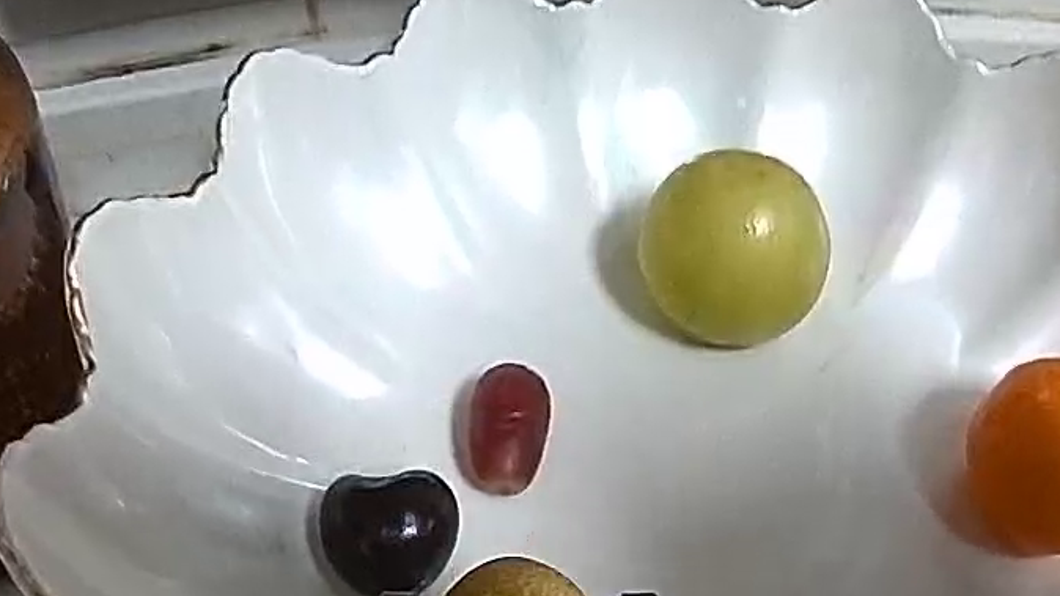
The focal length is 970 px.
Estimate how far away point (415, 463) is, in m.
0.222
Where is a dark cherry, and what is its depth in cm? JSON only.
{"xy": [382, 530], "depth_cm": 19.2}
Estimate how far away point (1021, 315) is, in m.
0.239
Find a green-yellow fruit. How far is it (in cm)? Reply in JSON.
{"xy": [732, 233], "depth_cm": 22.0}
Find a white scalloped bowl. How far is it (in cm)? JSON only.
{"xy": [417, 219], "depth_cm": 24.5}
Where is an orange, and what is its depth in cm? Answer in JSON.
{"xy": [1056, 445], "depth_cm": 18.4}
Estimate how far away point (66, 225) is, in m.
0.190
